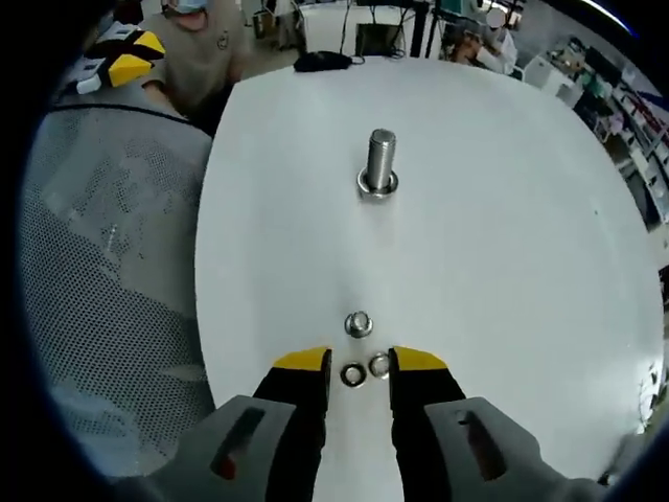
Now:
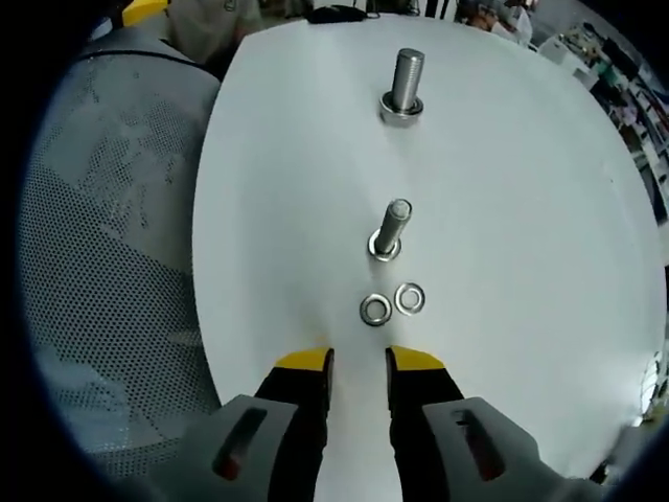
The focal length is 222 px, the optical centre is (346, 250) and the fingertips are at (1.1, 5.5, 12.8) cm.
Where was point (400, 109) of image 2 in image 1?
[376, 188]
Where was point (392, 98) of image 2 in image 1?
[367, 179]
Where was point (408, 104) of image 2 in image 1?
[383, 183]
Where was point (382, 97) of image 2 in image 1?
[358, 176]
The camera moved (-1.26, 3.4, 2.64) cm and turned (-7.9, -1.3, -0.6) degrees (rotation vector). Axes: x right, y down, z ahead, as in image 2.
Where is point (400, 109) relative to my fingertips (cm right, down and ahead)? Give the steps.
Same point in image 1: (376, 188)
Lens distortion: too large to triangulate
Depth ≈ 14.6 cm
Right of the camera ≈ 4.3 cm
Down from the camera ≈ -11.2 cm
Offset = (right, down, depth) - fingertips = (4.3, -11.2, 14.6) - (1.1, 5.5, 12.8) = (3.2, -16.7, 1.8) cm
Between the fingers? no
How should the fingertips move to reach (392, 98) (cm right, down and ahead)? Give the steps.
Same point in image 1: (367, 179)
Lens distortion: too large to triangulate
Depth ≈ 14.3 cm
Right of the camera ≈ 3.6 cm
Down from the camera ≈ -12.0 cm
Offset = (right, down, depth) - fingertips = (3.6, -12.0, 14.3) - (1.1, 5.5, 12.8) = (2.5, -17.5, 1.5) cm
Between the fingers? no
